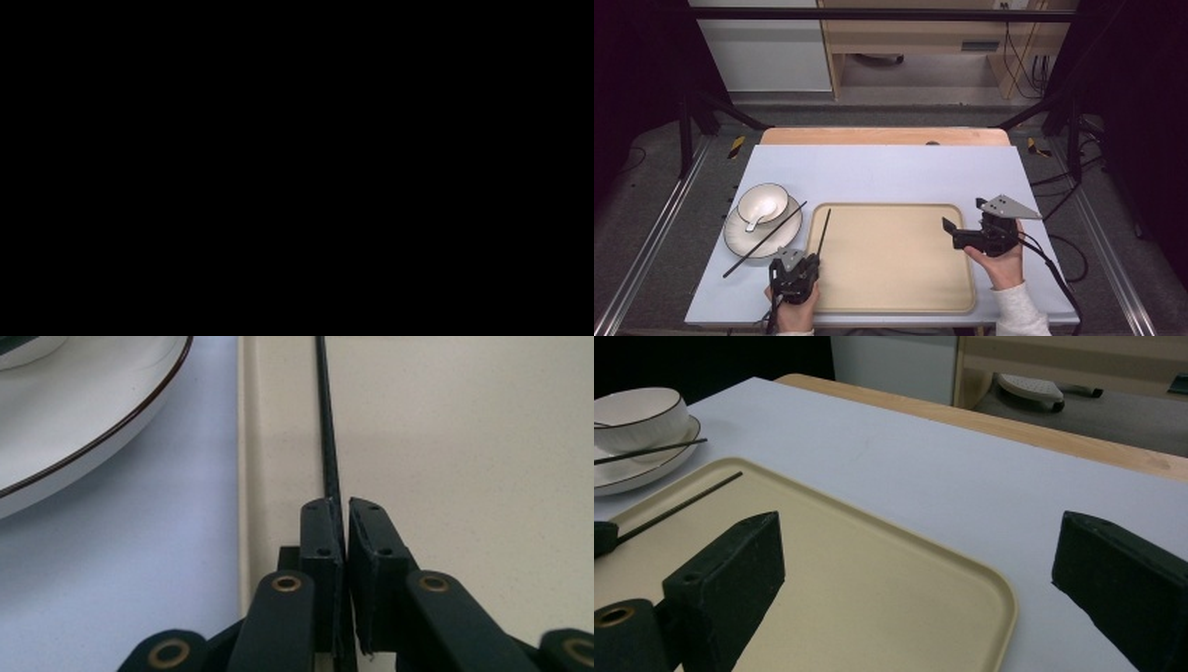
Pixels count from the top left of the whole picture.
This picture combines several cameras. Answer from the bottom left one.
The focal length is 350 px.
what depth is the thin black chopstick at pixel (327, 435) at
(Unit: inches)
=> 6 in
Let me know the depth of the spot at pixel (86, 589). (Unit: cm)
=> 10 cm
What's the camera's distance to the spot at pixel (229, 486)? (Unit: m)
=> 0.13 m
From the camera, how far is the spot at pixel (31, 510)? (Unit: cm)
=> 12 cm
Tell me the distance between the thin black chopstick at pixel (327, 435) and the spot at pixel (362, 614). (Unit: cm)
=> 8 cm
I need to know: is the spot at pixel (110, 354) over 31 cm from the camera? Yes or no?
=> no
